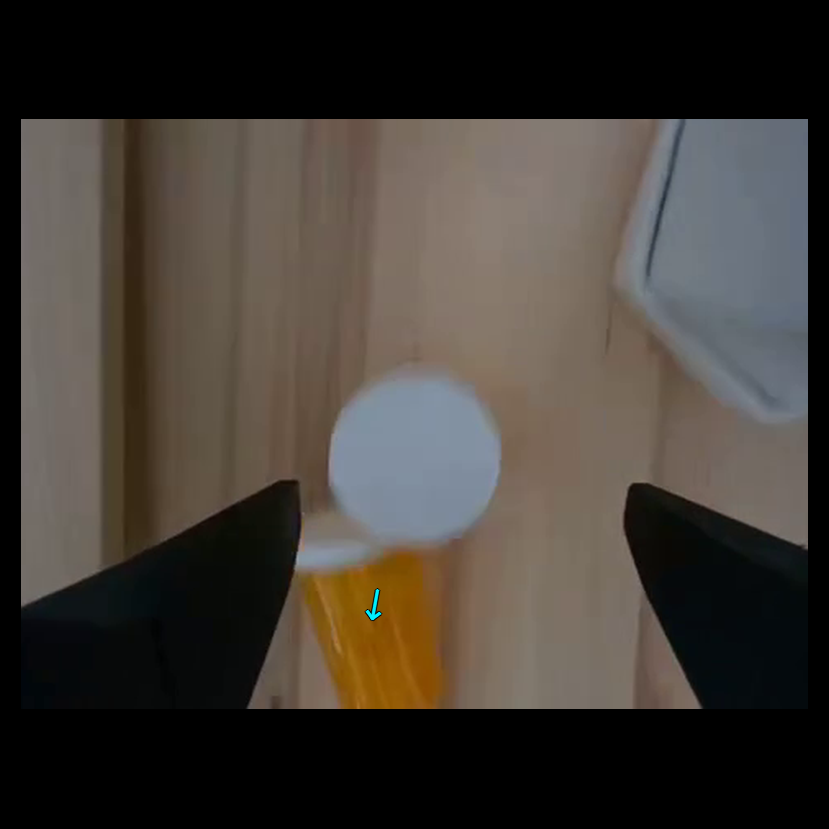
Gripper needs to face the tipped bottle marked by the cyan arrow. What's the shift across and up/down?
3.0 cm left / 8.2 cm down
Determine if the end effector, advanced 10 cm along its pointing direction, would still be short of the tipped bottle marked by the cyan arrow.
no
